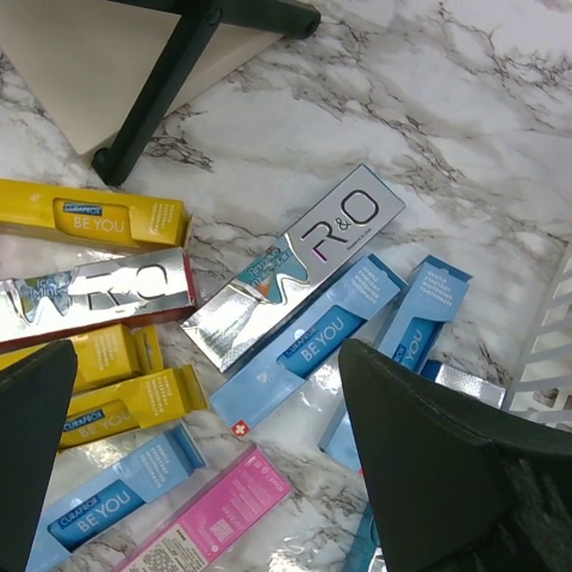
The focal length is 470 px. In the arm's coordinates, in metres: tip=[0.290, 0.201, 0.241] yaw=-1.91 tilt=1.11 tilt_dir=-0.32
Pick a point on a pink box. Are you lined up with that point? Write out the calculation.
Pink box: at (250, 487)
Where the gripper would land if lowered vertically: (228, 378)
Offset right in the image ~ 0.014 m
Offset up in the image ~ -0.075 m
Image right, in the arm's axes = (cos(yaw), sin(yaw)) = (cos(-1.91), sin(-1.91)) = (-0.333, -0.943)
Image up, in the arm's axes = (-sin(yaw), cos(yaw)) = (0.943, -0.333)
Move = offset right * image right + offset up * image up = 0.014 * (-0.333, -0.943) + (-0.075) * (0.943, -0.333) = (-0.075, 0.012) m
Goal = tip + move = (0.290, 0.201) + (-0.075, 0.012) = (0.215, 0.213) m
Length of the move = sqrt((-0.075)**2 + 0.012**2) = 0.076 m
Lined up (within 0.02 m)? 0.076 >= 0.02, so no
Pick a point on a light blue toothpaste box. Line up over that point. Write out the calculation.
Light blue toothpaste box: at (436, 291)
Where the gripper would land if lowered vertically: (228, 378)
Offset right in the image ~ 0.153 m
Offset up in the image ~ 0.059 m
Image right, in the arm's axes = (cos(yaw), sin(yaw)) = (cos(-1.91), sin(-1.91)) = (-0.333, -0.943)
Image up, in the arm's axes = (-sin(yaw), cos(yaw)) = (0.943, -0.333)
Move = offset right * image right + offset up * image up = 0.153 * (-0.333, -0.943) + 0.059 * (0.943, -0.333) = (0.005, -0.164) m
Goal = tip + move = (0.290, 0.201) + (0.005, -0.164) = (0.295, 0.037) m
Length of the move = sqrt(0.005**2 + (-0.164)**2) = 0.164 m
Lined up before the move (within 0.02 m)? 0.164 >= 0.02, so no
